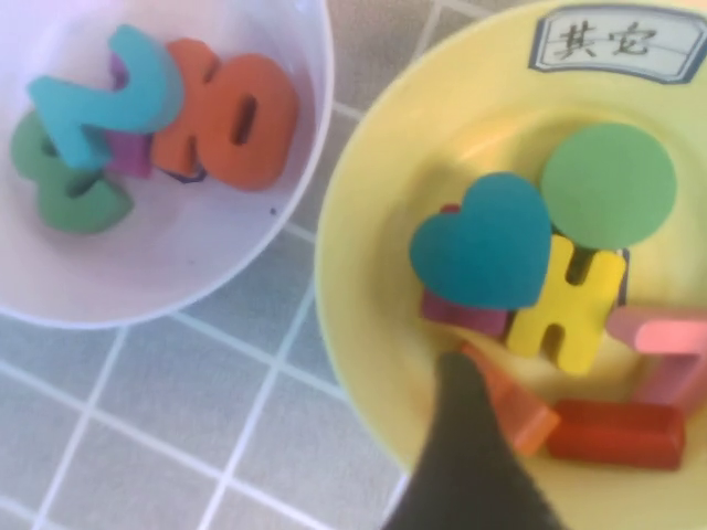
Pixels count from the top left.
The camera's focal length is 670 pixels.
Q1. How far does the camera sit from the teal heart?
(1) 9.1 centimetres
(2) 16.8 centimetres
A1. 2

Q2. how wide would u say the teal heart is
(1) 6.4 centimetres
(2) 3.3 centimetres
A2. 2

